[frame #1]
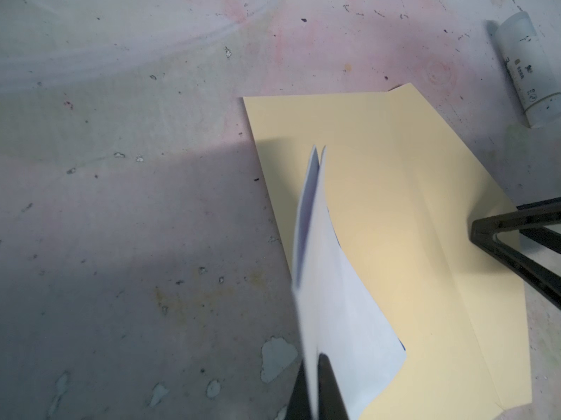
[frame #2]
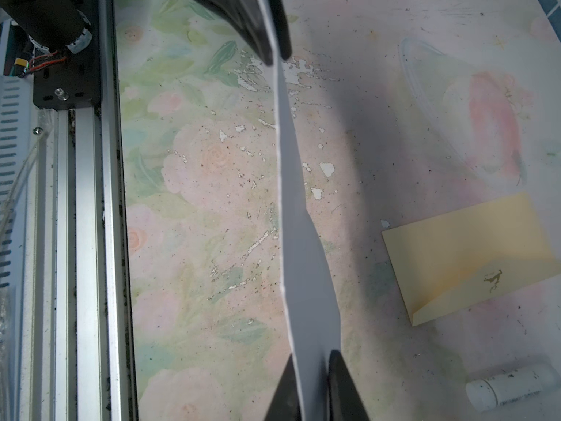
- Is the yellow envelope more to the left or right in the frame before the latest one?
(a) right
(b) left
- a
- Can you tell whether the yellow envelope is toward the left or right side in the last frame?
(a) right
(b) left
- a
